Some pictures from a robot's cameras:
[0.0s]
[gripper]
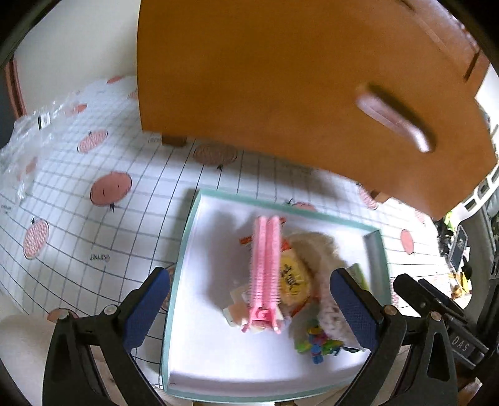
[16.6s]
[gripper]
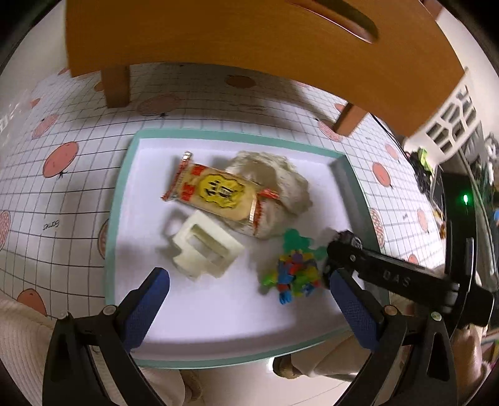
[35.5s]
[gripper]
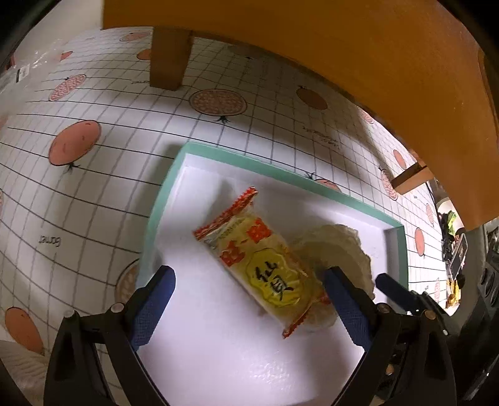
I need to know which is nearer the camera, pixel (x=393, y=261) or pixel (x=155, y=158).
pixel (x=155, y=158)
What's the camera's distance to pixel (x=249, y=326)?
129 millimetres
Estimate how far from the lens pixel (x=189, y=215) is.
144 millimetres
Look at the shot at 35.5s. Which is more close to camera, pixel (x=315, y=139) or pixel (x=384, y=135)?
pixel (x=315, y=139)
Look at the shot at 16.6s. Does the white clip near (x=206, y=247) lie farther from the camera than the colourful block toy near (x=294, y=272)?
yes
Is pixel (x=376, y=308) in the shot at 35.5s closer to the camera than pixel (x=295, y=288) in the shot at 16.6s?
yes
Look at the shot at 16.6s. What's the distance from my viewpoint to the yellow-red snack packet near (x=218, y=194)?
158 millimetres
